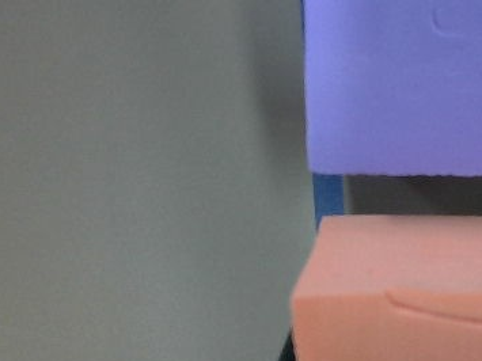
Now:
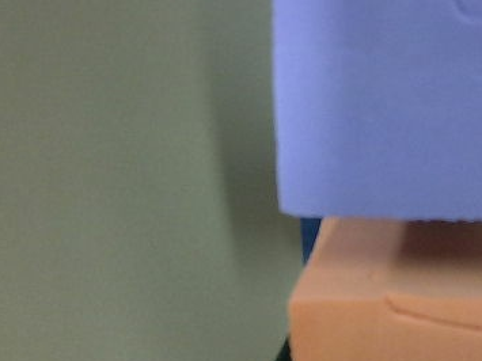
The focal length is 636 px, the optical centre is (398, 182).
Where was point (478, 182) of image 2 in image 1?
[450, 147]
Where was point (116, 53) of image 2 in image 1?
[165, 51]
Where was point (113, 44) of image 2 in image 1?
[163, 43]
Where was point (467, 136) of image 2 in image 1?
[442, 115]
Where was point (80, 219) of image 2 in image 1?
[135, 185]
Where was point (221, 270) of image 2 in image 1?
[250, 226]
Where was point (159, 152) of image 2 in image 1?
[200, 131]
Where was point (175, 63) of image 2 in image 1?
[213, 59]
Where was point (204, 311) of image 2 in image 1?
[235, 259]
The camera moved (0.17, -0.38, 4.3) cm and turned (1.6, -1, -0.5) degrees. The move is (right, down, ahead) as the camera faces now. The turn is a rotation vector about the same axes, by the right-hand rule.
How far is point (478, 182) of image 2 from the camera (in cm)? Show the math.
Same point in image 1: (450, 147)
Lens distortion: small
Corrected for the turn = (450, 147) rotated by (-1.6, 1, 0.5) degrees = (461, 165)
Parallax in x = 461 - 478 = -17 px
Pixels from centre = 461 - 398 = 63 px
Depth = (focal length * move right - pixels from centre * move ahead) / parallax = (636 * 0.17 - 63 * 4.3) / (-17) = (108.12 - 270.9) / (-17) = -162.78 / (-17) = 9.6 cm
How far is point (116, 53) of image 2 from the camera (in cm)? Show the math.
Same point in image 1: (165, 51)
Lens distortion: small
Corrected for the turn = (165, 51) rotated by (-1.6, 1, 0.5) degrees = (180, 68)
Parallax in x = 180 - 116 = 64 px
Pixels from centre = 180 - 398 = -218 px
Depth = (focal length * move right - pixels from centre * move ahead) / parallax = (636 * 0.17 - (-218) * 4.3) / 64 = (108.12 - (-937.4)) / 64 = 1045.52 / 64 = 16.3 cm
